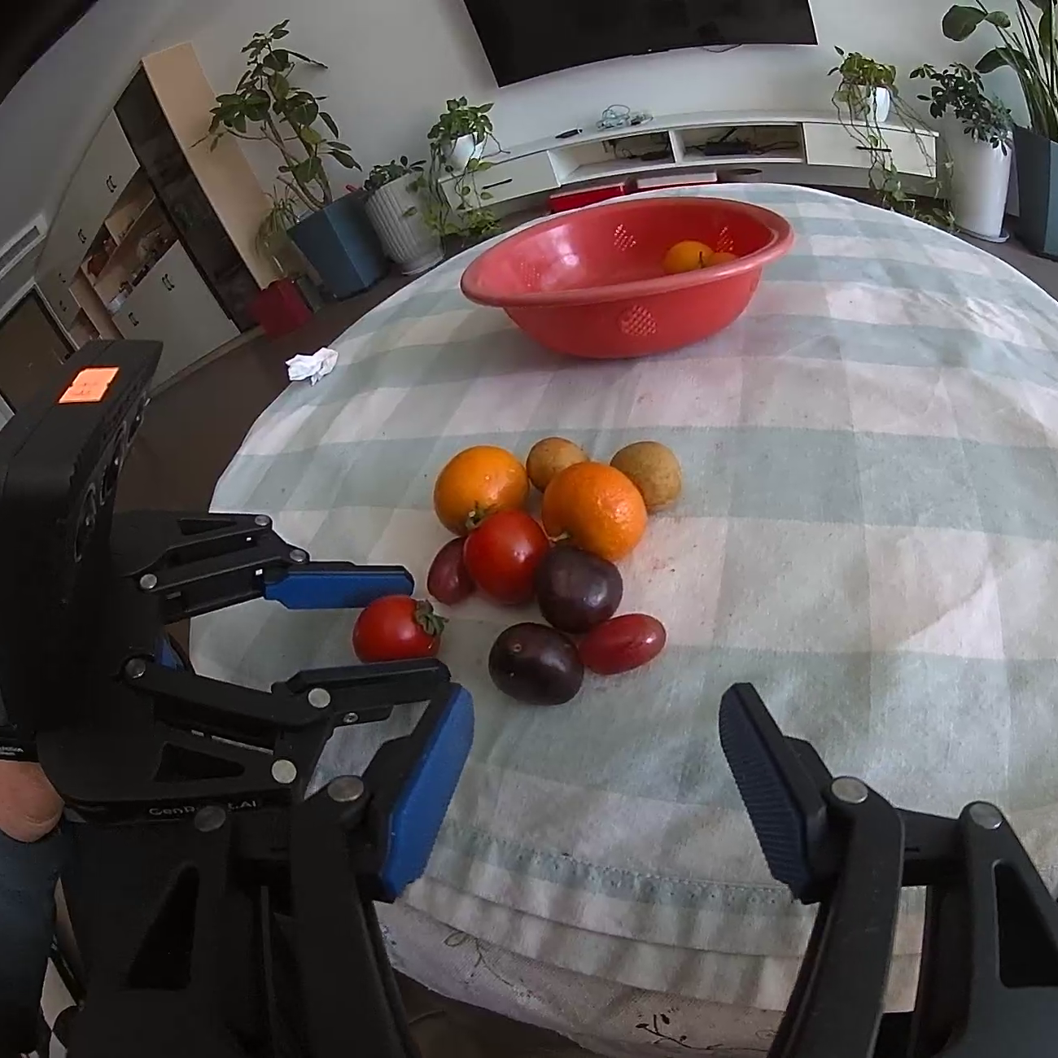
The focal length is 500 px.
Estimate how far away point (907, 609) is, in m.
0.14
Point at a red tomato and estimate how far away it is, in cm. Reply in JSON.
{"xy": [507, 548], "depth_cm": 17.0}
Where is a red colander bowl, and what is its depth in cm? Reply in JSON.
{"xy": [561, 303], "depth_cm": 20.0}
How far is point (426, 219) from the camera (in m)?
1.79
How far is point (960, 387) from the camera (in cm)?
18.9
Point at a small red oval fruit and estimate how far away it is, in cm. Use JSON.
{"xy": [629, 640], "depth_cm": 15.1}
